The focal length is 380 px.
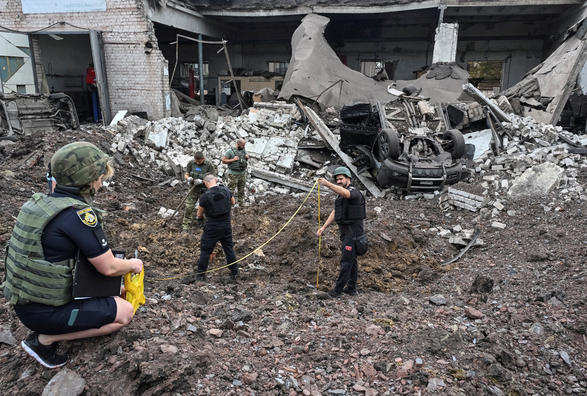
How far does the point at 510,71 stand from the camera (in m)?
18.4

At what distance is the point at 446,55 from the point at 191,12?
1047 cm

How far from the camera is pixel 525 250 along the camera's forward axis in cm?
560

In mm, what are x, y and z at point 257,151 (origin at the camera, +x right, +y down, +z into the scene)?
(-997, -1307, 10641)

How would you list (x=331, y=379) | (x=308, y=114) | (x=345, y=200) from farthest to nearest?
(x=308, y=114)
(x=345, y=200)
(x=331, y=379)

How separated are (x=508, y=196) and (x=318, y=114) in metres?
6.93

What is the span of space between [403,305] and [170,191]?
21.7ft

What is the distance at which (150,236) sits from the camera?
6.29 metres

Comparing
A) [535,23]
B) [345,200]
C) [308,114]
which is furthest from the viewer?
[535,23]

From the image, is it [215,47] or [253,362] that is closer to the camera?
[253,362]

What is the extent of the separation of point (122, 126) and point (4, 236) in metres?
6.90

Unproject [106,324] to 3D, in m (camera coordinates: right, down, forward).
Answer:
(-1.29, 0.87, 2.62)

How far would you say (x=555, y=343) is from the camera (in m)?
3.17

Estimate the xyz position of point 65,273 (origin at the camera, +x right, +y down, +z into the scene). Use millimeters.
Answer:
(-1407, 468, 2350)

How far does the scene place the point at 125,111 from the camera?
43.3 ft

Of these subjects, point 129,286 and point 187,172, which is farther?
point 187,172

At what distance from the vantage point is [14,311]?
127 inches

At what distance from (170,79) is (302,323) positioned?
1818cm

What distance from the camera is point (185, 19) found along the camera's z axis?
15562mm

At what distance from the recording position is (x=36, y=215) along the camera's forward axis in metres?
2.26

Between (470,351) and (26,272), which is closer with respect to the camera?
(26,272)

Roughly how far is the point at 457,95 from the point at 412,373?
12.3 m

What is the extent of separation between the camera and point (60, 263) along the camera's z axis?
7.64ft
